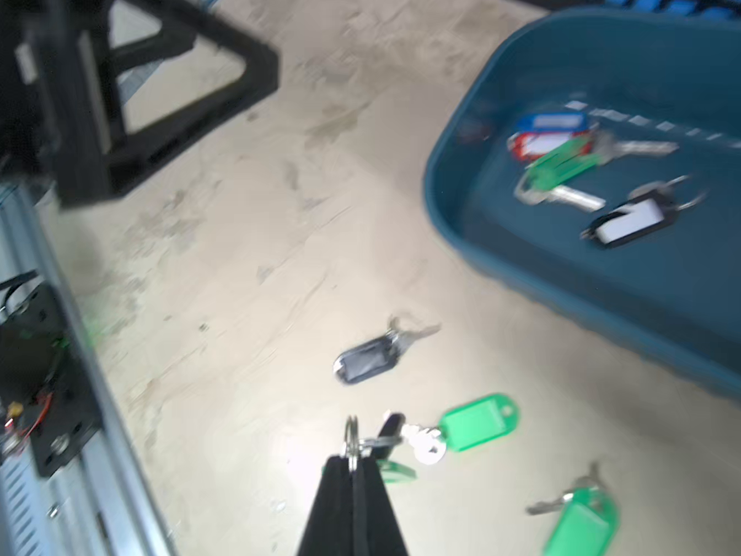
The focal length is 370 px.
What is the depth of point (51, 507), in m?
0.320
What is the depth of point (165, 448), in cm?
30.8
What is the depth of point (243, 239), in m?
0.357
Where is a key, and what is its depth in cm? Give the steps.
Location: (649, 211)
Edges: (631, 192), (651, 232)
Apparent size = √((651 - 631)² + (232 - 192)²) = 45 px
True size ≈ 2.6 cm
Distance = focal length × true size / apparent size = 370 × 2.6 / 45 = 21.4 cm
